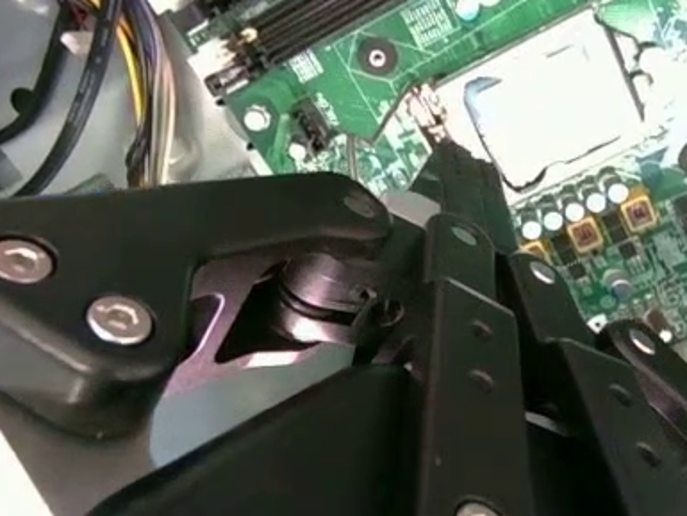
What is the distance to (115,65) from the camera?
23.3 centimetres

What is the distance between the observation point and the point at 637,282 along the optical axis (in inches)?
9.50

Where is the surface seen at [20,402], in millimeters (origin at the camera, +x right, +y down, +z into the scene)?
(-32, 15, 74)

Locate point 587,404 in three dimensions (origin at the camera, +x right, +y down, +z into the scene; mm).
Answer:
(31, 19, 88)

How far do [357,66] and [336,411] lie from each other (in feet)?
0.516

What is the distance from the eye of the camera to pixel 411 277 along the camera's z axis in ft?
0.369

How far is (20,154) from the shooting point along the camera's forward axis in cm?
25.8

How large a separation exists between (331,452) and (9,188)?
0.755ft

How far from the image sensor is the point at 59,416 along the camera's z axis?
0.074 metres

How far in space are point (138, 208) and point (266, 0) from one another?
13.5 cm

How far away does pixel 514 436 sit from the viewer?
0.252 ft

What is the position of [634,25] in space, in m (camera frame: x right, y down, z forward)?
(0.086, -0.069, 0.199)

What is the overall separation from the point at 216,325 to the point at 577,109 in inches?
5.84

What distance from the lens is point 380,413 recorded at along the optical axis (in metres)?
0.082

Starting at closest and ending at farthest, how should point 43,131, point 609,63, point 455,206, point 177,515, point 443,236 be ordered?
point 177,515
point 443,236
point 455,206
point 609,63
point 43,131

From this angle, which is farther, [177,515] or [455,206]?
[455,206]

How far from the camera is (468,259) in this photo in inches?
4.46

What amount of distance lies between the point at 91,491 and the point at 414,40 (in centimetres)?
17.1

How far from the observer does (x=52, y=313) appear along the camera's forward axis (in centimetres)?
7.3

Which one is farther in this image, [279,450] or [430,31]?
[430,31]

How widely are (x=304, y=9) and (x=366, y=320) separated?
0.124 m

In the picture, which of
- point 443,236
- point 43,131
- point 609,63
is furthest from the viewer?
point 43,131

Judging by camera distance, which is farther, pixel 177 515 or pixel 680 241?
pixel 680 241
